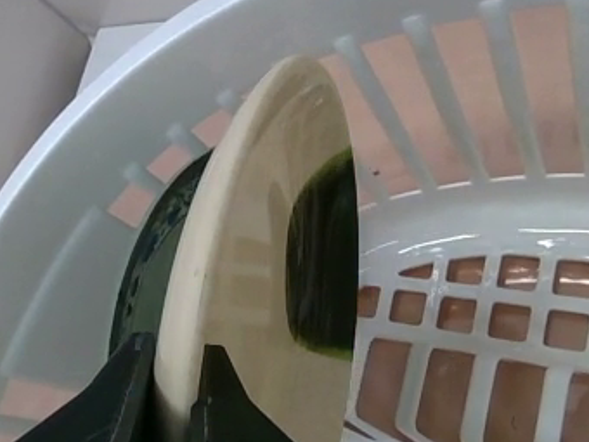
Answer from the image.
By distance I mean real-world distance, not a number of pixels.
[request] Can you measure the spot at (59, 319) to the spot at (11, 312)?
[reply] As the crow flies, the spot at (59, 319) to the spot at (11, 312) is 0.8 inches.
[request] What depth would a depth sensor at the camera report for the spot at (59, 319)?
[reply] The range from the camera to the spot at (59, 319) is 9.9 inches.
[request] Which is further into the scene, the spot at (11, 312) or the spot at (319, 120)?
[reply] Ranking the spot at (11, 312) and the spot at (319, 120) by depth, the farther comes out as the spot at (11, 312).
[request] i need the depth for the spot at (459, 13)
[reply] The depth at the spot at (459, 13) is 8.2 inches.
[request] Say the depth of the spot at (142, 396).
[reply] Seen from the camera, the spot at (142, 396) lies at a depth of 4.1 inches.
